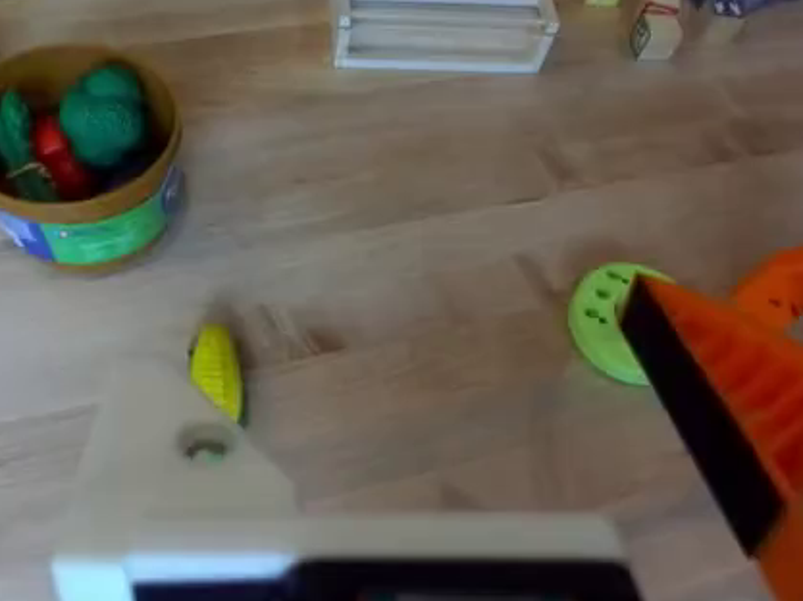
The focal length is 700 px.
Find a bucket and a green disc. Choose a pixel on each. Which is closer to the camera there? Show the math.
Bucket: at (89, 234), depth: about 43.3 cm
Green disc: at (603, 289), depth: about 49.0 cm
Compare the depths: 43.3 < 49.0
Closer to the camera: bucket
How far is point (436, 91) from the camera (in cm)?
60.8
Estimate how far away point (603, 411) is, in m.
0.463
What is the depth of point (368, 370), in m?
0.468
